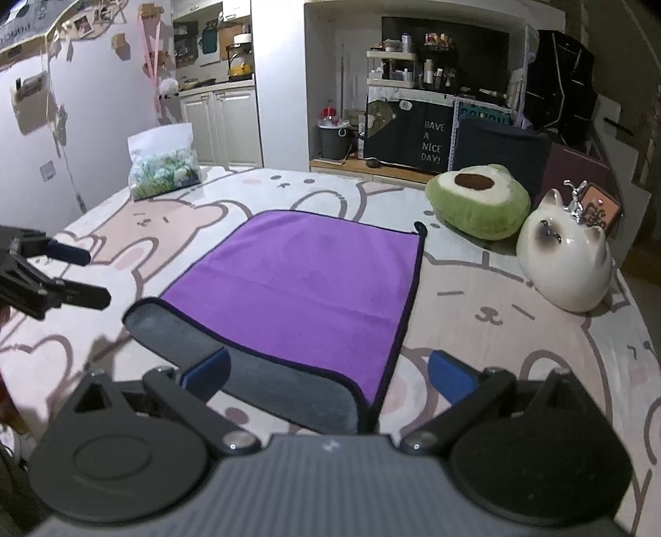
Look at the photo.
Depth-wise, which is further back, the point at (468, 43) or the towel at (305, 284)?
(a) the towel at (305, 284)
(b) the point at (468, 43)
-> (b)
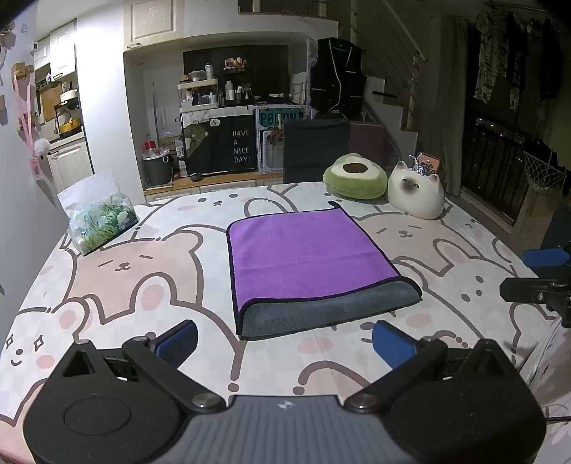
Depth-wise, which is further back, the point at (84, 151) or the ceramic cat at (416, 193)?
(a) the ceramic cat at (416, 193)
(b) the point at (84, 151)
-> (b)
